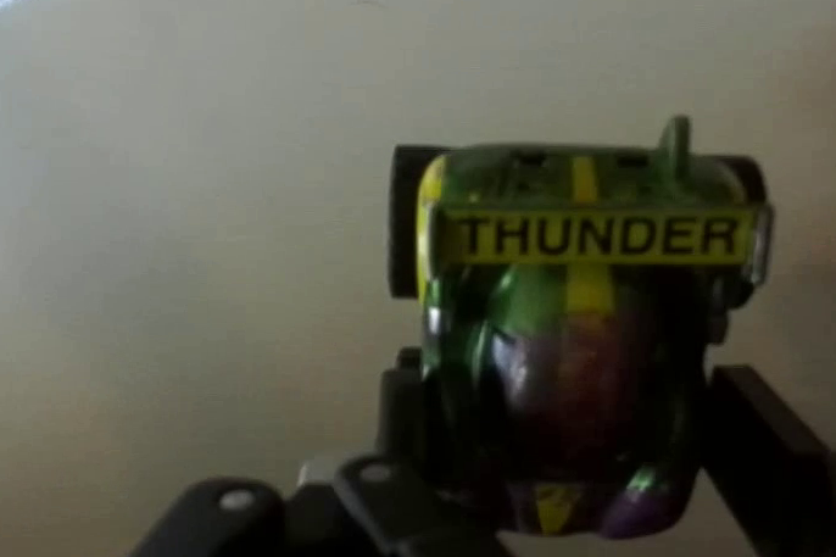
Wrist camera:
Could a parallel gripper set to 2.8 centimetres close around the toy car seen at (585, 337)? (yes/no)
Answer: No.
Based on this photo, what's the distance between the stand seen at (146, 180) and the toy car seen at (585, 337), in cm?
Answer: 16.3 centimetres.
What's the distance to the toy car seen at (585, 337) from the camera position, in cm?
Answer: 13.3 centimetres.
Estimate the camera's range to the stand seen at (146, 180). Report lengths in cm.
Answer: 25.4 centimetres.
